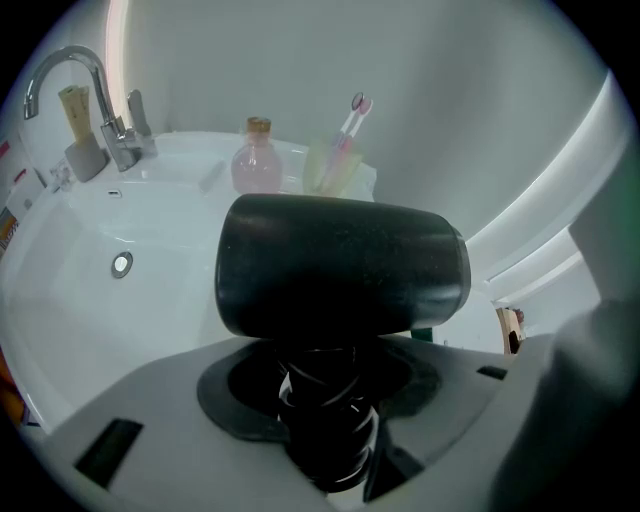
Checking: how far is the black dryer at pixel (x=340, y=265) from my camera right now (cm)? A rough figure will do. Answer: 5 centimeters
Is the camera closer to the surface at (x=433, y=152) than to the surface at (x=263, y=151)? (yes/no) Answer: No
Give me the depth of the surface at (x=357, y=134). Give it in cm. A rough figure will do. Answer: 33 centimeters
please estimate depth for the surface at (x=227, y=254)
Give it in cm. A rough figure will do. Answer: 5 centimeters
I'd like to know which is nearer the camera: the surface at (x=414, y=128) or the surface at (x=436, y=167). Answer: The surface at (x=414, y=128)
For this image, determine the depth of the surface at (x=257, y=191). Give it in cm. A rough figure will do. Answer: 21 centimeters
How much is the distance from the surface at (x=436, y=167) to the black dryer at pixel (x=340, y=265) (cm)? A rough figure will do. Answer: 56 centimeters
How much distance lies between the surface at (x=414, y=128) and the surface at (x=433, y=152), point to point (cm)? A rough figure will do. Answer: 10 centimeters
